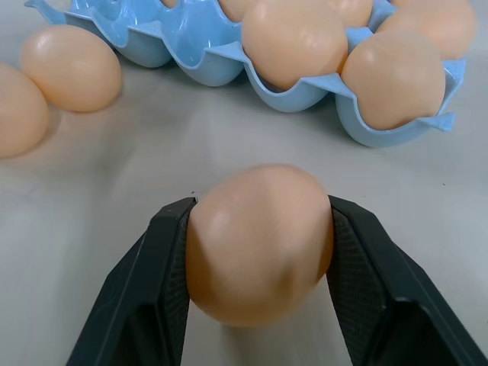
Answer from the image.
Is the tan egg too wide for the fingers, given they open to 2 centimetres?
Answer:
Yep.
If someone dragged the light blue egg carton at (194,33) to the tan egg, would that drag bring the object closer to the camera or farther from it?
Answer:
Closer.
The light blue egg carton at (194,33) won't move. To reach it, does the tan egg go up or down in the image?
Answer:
Up.
